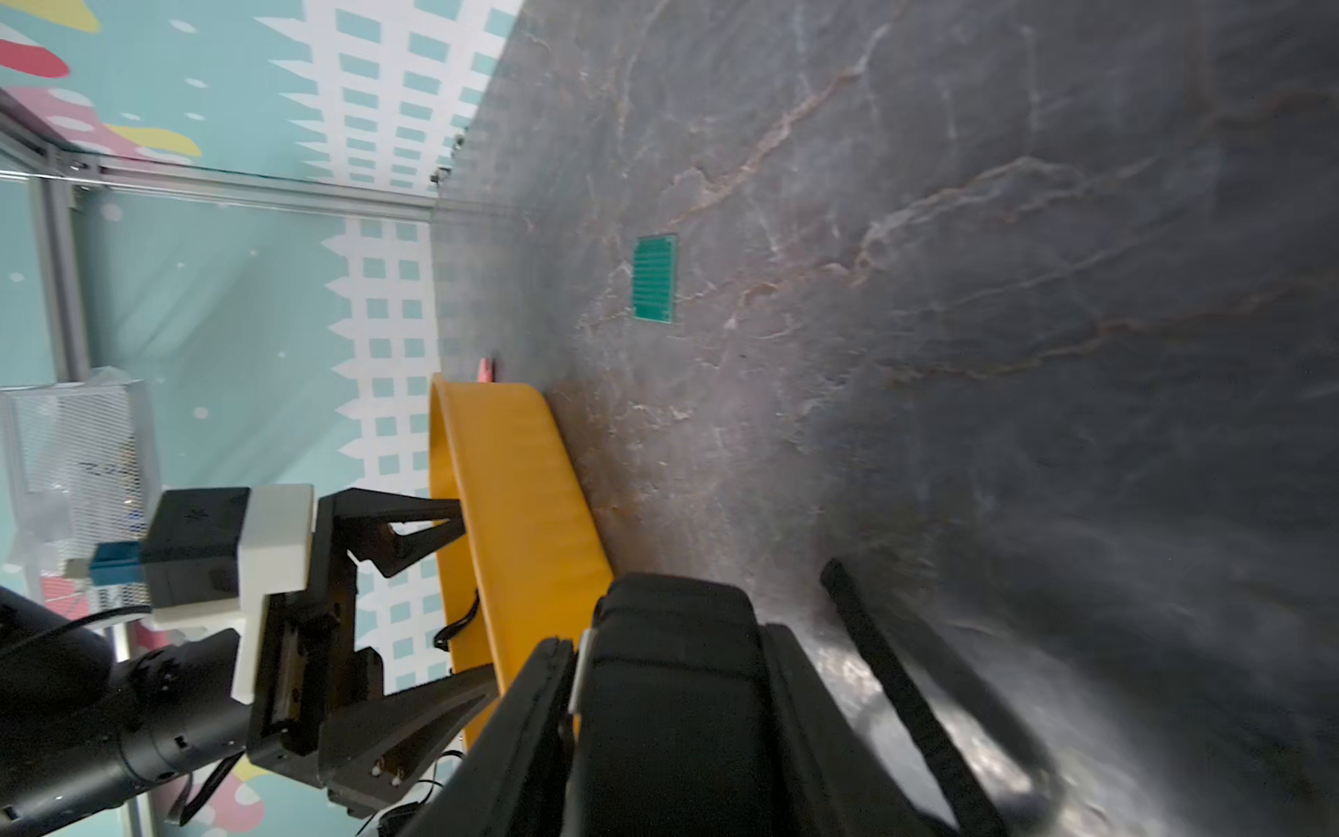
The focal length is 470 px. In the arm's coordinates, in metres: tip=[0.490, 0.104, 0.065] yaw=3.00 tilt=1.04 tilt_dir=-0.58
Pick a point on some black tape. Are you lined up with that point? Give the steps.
Black tape: at (674, 688)
Spot straight below the gripper: (832, 601)
Error right in the picture: about 0.020 m (measured in the arm's xy plane; from this camera angle, the point appears left of the landing spot)
Error up in the picture: about 0.012 m (measured in the arm's xy plane; from this camera angle, the point appears below the landing spot)
Picture right, in the arm's axes = (cos(yaw), sin(yaw)) = (cos(3.00), sin(3.00)) = (-0.990, 0.141)
Picture up, in the arm's axes = (-sin(yaw), cos(yaw)) = (-0.141, -0.990)
Move = error right * picture right + error up * picture up = 0.020 * (-0.990, 0.141) + 0.012 * (-0.141, -0.990) = (-0.021, -0.009) m
New position = tip + move = (0.490, 0.104) + (-0.021, -0.009) = (0.469, 0.095) m
Distance to move = sqrt((-0.021)^2 + (-0.009)^2) = 0.023 m
Lined up (within 0.02 m)? 0.023 >= 0.02, so no
